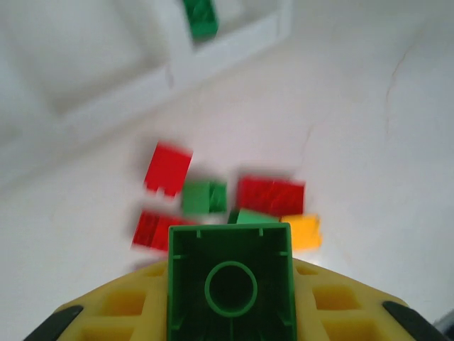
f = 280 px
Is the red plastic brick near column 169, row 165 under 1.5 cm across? no
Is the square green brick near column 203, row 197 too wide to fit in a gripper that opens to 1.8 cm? yes
